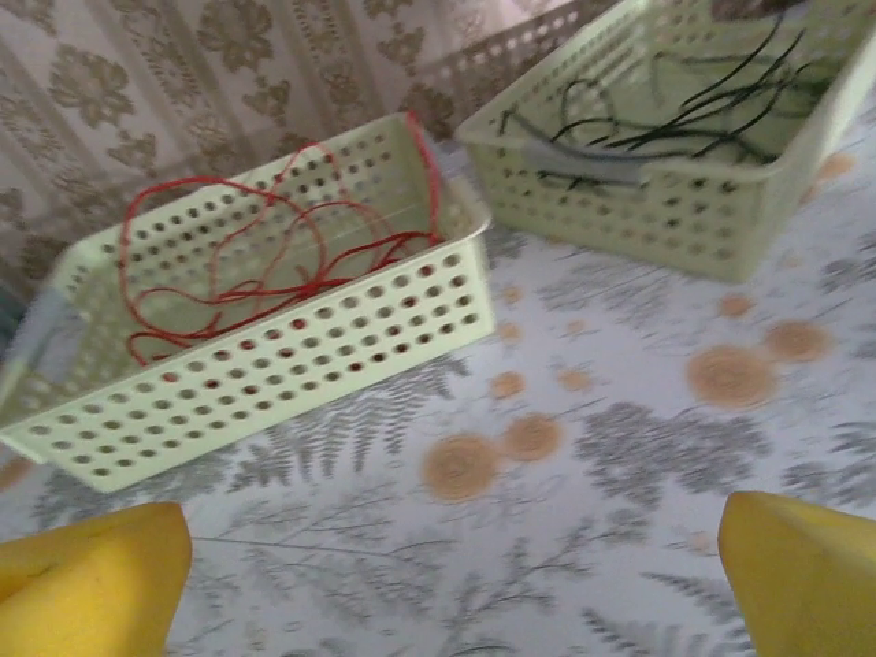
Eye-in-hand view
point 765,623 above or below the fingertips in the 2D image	below
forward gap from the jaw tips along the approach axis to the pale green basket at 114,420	169 millimetres
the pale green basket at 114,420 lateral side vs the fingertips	left
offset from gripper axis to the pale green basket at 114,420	left: 182 millimetres, then down: 100 millimetres
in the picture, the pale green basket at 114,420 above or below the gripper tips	above
